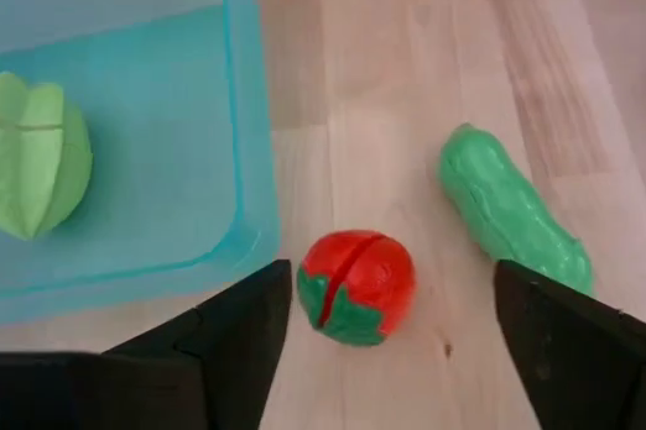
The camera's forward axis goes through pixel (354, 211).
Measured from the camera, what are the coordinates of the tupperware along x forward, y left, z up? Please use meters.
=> (0.201, 0.056, 0.020)
